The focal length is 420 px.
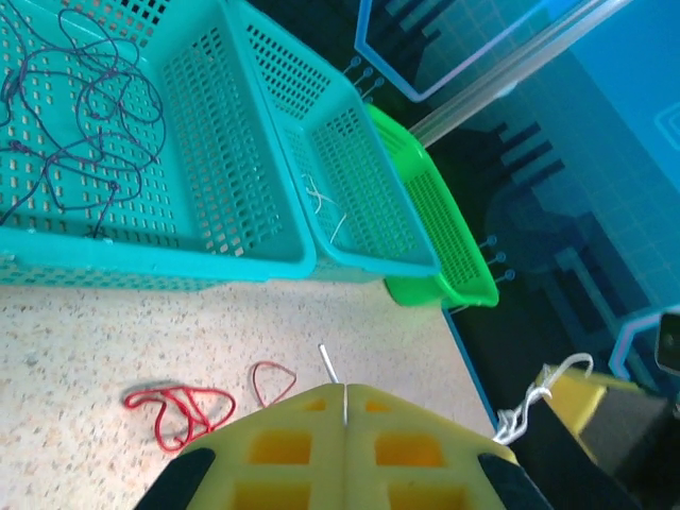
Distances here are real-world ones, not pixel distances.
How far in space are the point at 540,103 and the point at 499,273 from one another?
0.323 metres

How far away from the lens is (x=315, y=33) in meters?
0.599

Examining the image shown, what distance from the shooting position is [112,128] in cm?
36.7

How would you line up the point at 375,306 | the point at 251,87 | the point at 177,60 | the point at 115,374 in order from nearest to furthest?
the point at 115,374, the point at 251,87, the point at 177,60, the point at 375,306

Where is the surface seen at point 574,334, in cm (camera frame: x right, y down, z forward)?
(39.1, 13.3, 68.5)

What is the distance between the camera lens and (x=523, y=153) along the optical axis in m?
0.768

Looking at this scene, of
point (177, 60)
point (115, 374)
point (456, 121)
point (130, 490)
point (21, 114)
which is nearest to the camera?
point (130, 490)

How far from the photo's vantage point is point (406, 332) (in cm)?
61.7

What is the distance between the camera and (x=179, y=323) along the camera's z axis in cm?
32.8

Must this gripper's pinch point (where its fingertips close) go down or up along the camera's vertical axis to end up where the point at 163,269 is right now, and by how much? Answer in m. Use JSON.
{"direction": "up", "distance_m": 0.027}

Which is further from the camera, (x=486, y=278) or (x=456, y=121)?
(x=456, y=121)

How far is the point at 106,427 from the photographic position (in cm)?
25.2

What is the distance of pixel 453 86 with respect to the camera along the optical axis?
2.622 feet

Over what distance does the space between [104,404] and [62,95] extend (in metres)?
0.257

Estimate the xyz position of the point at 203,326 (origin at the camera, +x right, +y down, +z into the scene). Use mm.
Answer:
(-114, 60, 344)

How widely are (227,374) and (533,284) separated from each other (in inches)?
23.20

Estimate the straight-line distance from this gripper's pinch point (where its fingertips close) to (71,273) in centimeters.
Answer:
21.4

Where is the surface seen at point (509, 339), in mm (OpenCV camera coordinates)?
(307, 154, 746)

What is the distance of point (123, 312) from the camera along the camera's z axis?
0.974 feet

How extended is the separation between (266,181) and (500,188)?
0.573 m

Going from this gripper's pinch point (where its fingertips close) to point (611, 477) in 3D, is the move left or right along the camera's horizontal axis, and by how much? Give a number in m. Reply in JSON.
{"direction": "right", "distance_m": 0.170}

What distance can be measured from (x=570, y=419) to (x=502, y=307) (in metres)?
0.518

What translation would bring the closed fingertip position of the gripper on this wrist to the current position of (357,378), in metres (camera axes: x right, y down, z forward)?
(0.019, 0.107, 0.378)

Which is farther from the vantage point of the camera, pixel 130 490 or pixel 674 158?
pixel 674 158

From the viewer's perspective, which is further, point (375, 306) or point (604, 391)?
point (375, 306)

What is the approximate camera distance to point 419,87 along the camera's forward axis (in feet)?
2.535

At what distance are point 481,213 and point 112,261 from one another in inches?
28.63
